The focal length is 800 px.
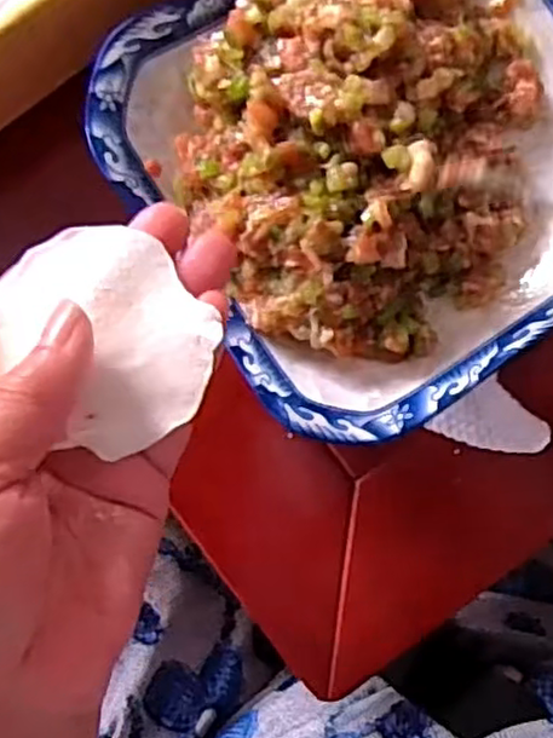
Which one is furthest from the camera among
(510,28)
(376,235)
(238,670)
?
(238,670)

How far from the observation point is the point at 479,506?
0.314 metres

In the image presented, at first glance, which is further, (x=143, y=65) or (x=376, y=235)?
(x=143, y=65)

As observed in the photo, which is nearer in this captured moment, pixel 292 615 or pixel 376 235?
pixel 376 235

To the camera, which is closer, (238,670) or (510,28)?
(510,28)

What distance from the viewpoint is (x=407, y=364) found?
0.302m

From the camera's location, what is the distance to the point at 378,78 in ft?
0.938

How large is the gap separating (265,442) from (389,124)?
5.19 inches

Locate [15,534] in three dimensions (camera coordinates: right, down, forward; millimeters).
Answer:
(-67, 43, 208)

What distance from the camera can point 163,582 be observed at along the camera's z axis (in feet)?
1.413

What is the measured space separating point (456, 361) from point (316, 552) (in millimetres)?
97

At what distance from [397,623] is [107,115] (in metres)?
0.227

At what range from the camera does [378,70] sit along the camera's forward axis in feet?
0.940

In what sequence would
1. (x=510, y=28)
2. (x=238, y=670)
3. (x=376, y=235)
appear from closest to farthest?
1. (x=376, y=235)
2. (x=510, y=28)
3. (x=238, y=670)

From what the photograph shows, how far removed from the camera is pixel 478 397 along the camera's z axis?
12.23 inches

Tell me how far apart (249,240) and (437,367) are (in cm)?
8.3

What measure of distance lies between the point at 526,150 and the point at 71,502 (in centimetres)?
21.6

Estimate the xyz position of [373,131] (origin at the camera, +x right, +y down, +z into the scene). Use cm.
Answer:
(3.4, -8.0, 27.9)

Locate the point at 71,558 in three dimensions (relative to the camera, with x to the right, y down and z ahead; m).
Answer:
(-0.057, 0.053, 0.225)

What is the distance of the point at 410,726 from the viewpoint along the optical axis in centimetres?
32.6

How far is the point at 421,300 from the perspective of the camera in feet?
1.023

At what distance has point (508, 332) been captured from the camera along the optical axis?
11.60 inches

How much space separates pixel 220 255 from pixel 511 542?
0.163 m
